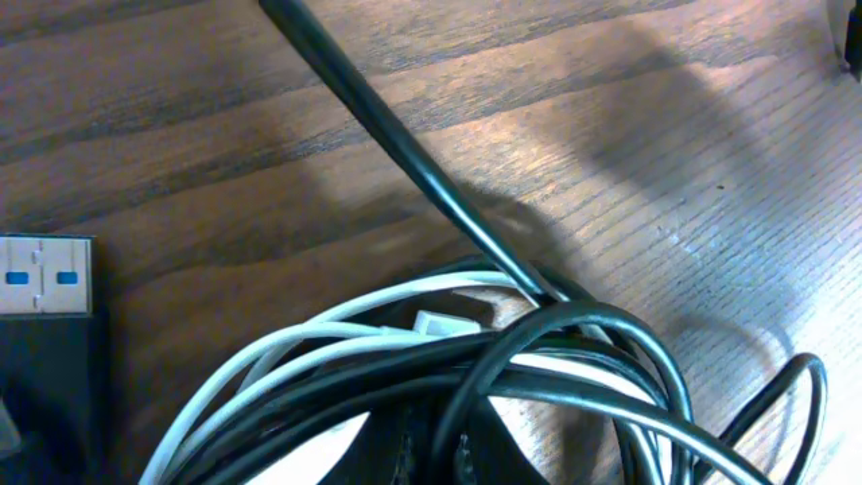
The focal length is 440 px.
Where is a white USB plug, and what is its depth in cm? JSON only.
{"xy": [46, 282], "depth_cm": 7.1}
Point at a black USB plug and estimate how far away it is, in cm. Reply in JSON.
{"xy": [55, 391], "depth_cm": 7.3}
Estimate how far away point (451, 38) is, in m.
0.092
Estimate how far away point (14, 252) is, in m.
0.069
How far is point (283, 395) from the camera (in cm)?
8.1
